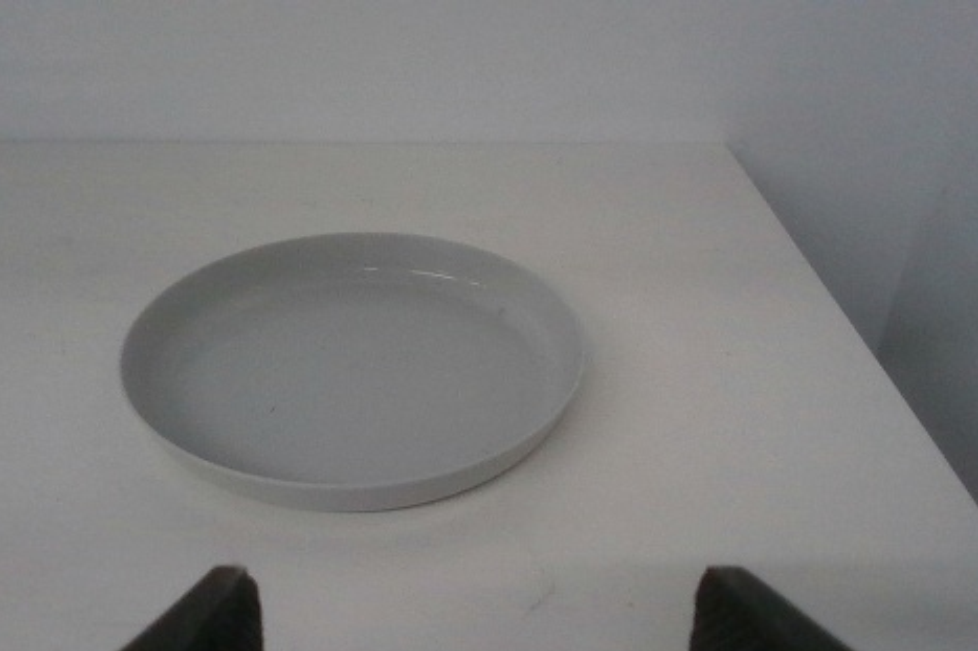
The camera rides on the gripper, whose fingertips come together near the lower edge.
how far r the fingers from the grey bowl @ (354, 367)
0.294 m.

